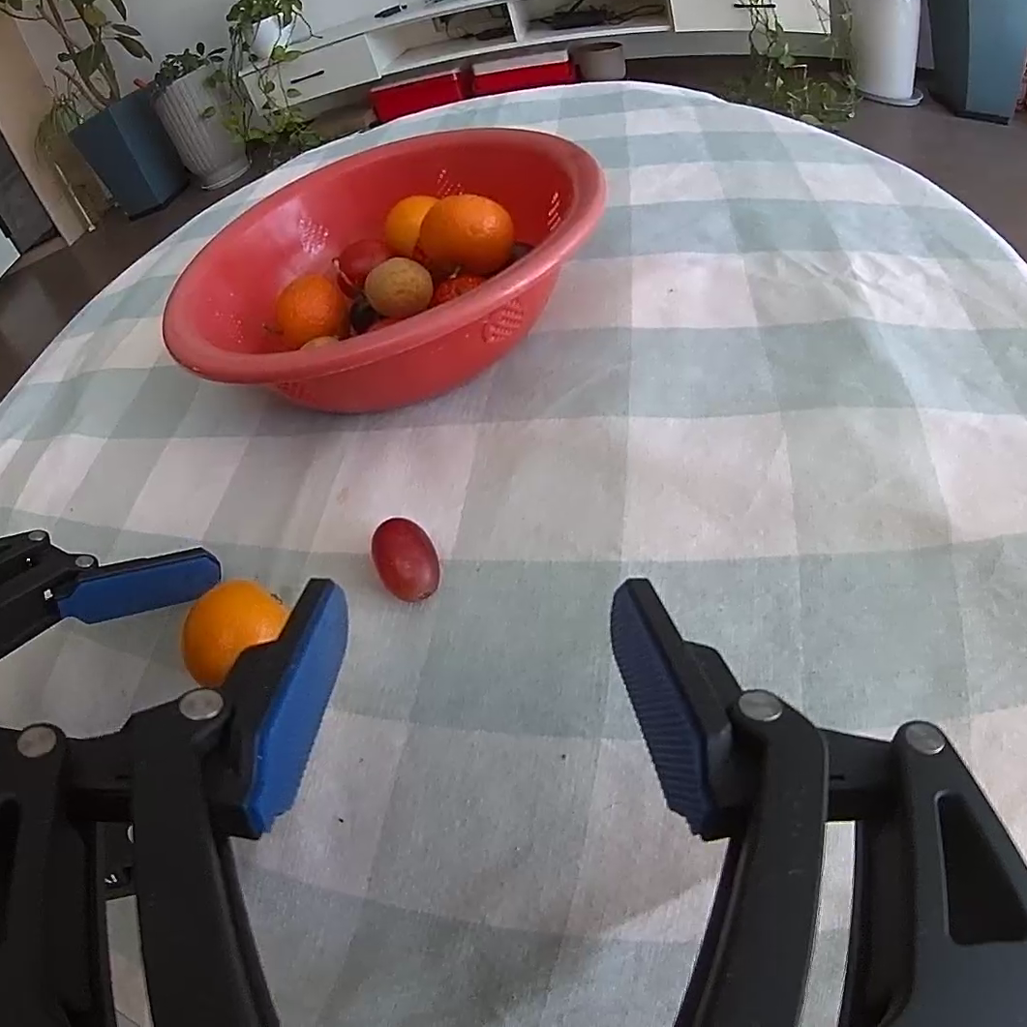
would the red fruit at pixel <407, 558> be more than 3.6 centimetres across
No

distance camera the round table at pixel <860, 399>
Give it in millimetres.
180 millimetres

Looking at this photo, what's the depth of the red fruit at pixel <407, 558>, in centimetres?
17.4 centimetres

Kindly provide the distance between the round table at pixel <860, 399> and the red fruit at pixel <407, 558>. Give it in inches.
6.5 inches

